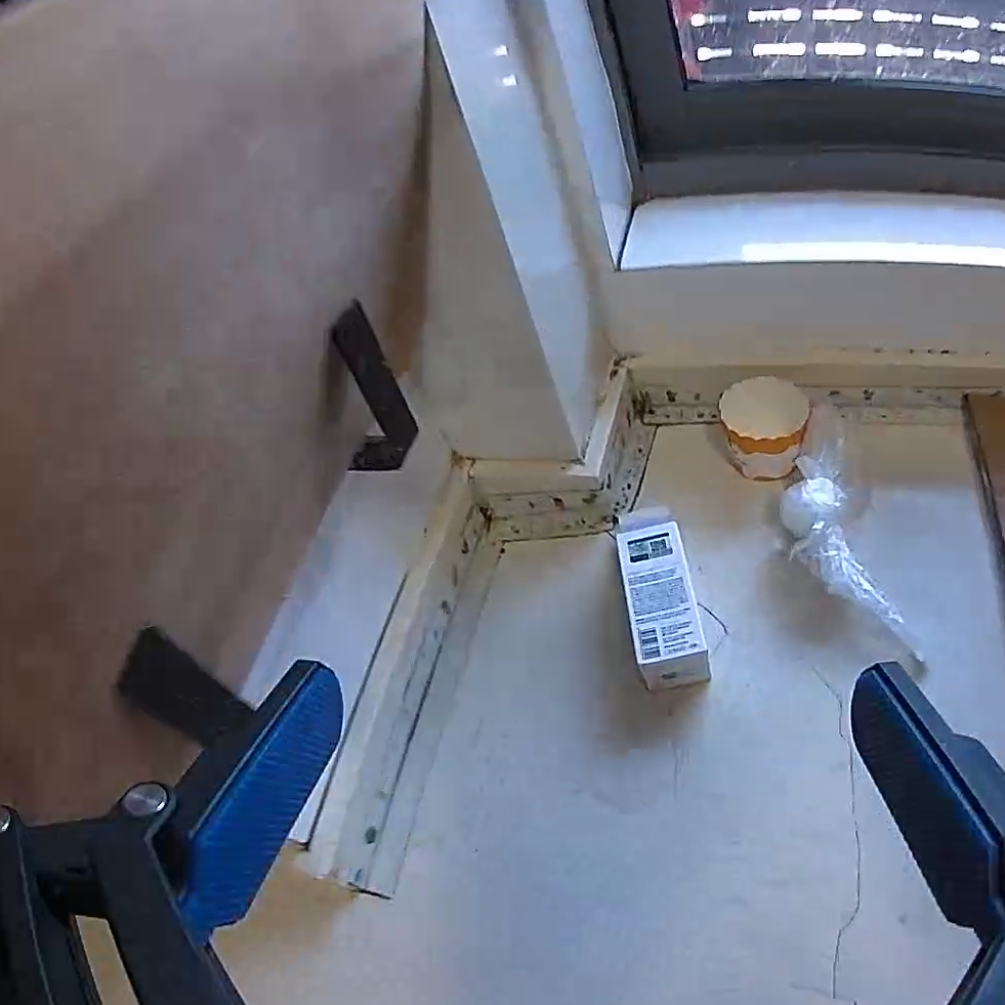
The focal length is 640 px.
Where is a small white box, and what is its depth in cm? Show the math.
Pixel: (662, 603)
Endpoints: (626, 609), (693, 592)
Size in the image = √((693 - 626)² + (609 - 592)²) = 69 px
Actual size ≈ 3.6 cm
Depth = focal length · actual size / size in the image = 640 · 3.6 / 69 = 33.4 cm
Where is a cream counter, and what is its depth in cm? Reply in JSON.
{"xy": [644, 875], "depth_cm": 26.5}
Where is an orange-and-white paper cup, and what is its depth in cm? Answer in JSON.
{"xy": [764, 426], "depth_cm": 37.9}
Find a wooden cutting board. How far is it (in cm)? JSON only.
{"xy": [81, 373], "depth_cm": 9.9}
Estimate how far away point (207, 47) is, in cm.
9.9
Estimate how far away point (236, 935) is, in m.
0.27
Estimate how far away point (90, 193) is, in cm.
8.5
